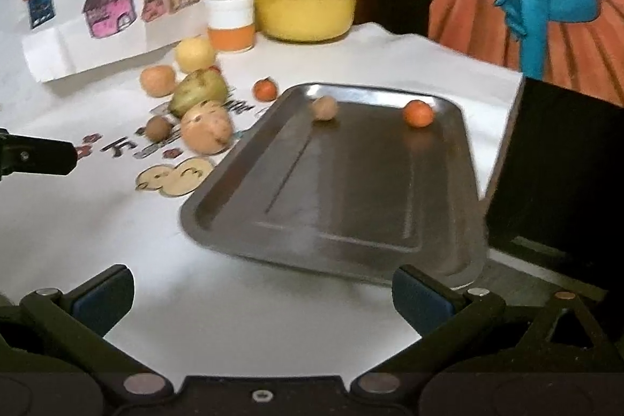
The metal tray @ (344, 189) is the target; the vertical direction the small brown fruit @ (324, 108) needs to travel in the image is down.
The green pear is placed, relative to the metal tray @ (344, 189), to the left in this shot.
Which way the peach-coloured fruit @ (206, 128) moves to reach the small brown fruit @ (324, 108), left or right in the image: right.
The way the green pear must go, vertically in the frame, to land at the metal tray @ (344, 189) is down.
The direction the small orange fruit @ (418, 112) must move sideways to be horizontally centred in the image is left.
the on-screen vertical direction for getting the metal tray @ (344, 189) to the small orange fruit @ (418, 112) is up
